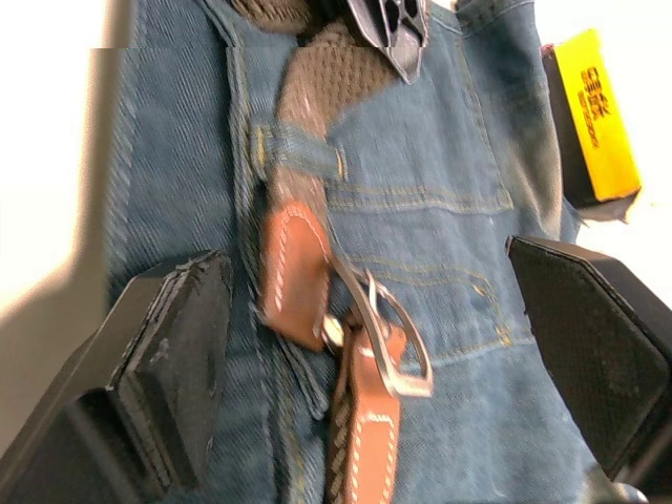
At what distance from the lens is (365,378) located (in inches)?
4.23

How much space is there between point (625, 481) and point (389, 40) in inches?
5.45

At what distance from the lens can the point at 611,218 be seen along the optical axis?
0.464 metres

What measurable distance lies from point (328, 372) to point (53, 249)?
0.071 metres

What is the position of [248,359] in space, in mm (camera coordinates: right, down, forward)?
(-22, 29, 104)

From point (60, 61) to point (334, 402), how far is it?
109 millimetres

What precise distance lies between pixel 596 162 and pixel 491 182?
0.253 metres

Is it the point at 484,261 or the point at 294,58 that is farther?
the point at 484,261

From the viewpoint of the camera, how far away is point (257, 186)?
114 millimetres

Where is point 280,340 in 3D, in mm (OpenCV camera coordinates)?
(-15, 25, 107)

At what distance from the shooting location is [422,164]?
216 millimetres

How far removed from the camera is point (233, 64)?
4.74 inches

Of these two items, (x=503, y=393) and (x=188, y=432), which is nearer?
(x=188, y=432)

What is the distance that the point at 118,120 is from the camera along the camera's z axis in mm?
97

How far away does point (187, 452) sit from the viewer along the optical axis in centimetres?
6.6

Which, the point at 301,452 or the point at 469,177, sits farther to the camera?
the point at 469,177

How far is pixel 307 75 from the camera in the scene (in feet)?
0.460
